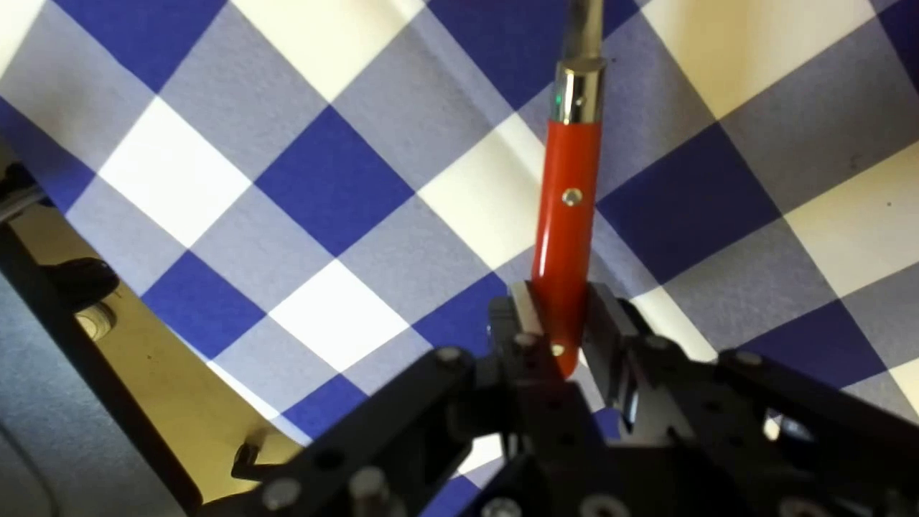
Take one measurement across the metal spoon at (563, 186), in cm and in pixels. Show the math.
Real span ≈ 1.5 cm
Edges: (541, 184), (596, 190)
Apparent span = √((596 − 541)² + (190 − 184)²) = 55 px
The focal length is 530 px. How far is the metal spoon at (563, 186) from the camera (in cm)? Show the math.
Depth = focal length × real span / apparent span = 530 × 1.5 / 55 = 14.5 cm
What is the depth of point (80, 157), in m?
0.193
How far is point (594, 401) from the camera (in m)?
0.224
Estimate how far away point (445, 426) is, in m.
0.111
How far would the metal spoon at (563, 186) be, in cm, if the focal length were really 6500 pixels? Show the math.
Depth = focal length × real span / apparent span = 6500 × 1.5 / 55 = 177.3 cm
